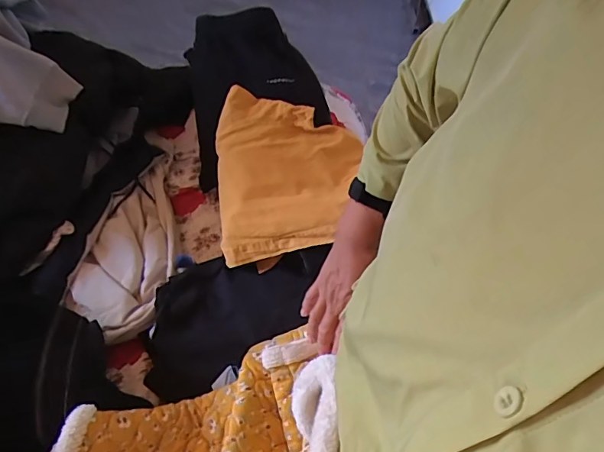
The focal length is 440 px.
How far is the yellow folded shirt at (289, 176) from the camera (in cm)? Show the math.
Opposite edges: (235, 85), (235, 267)
Actual span ≈ 33.8 cm
Apparent span = 267 - 85 = 182 px
Depth = focal length × actual span / apparent span = 440 × 33.8 / 182 = 81.7 cm
